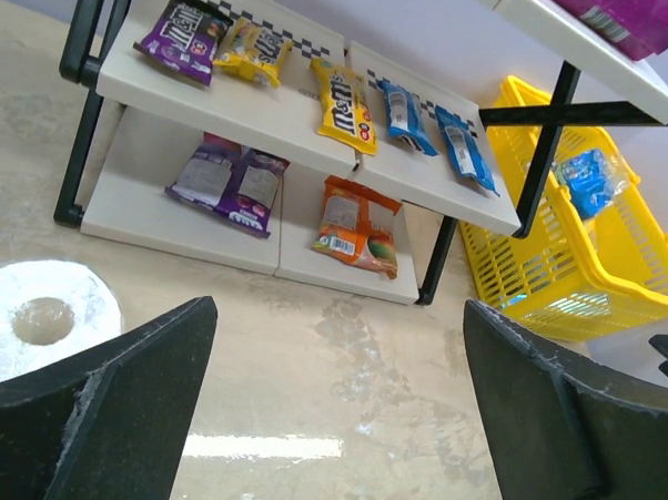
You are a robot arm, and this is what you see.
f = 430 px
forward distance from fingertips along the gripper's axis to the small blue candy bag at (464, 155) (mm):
334
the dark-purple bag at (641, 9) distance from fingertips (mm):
376
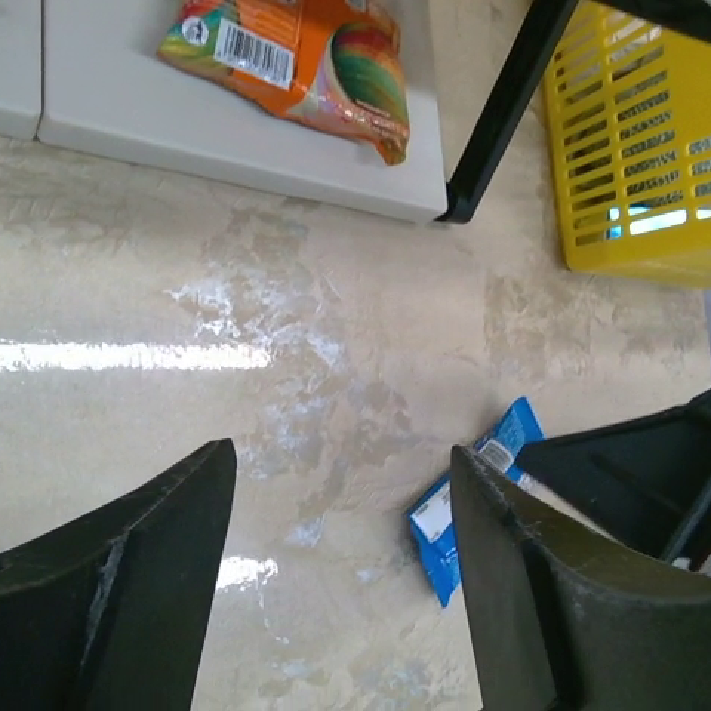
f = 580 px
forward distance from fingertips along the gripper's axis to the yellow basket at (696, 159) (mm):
276
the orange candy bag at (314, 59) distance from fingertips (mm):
212
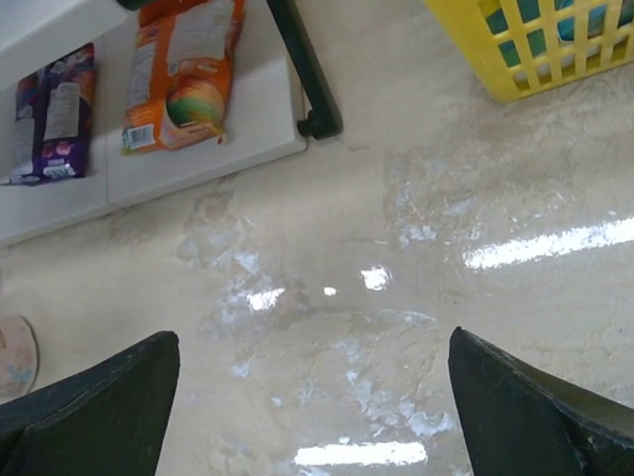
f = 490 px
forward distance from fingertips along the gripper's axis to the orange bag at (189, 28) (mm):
370
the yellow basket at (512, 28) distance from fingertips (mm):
204
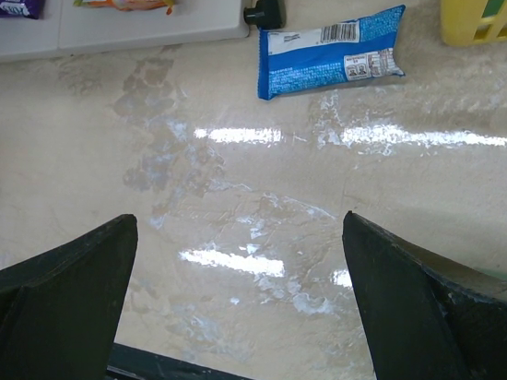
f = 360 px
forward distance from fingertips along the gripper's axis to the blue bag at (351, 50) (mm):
173
